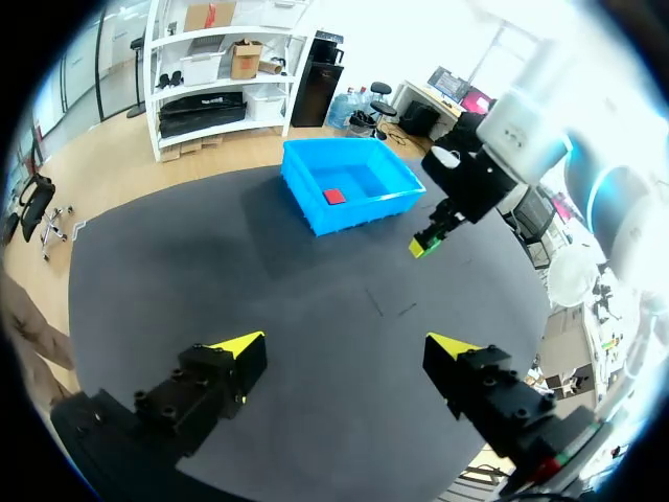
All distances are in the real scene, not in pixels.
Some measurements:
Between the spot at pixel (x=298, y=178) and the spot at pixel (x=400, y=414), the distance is three hundred seventy-seven millimetres.
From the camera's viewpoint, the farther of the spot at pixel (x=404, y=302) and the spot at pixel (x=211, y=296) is the spot at pixel (x=404, y=302).
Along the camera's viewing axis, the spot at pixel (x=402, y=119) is two thousand four hundred eight millimetres out.
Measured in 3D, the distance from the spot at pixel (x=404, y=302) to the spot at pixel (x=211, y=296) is two hundred seventy-four millimetres.
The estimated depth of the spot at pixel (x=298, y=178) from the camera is three hundred twenty-five millimetres.
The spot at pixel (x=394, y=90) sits two thousand twenty millimetres from the camera.
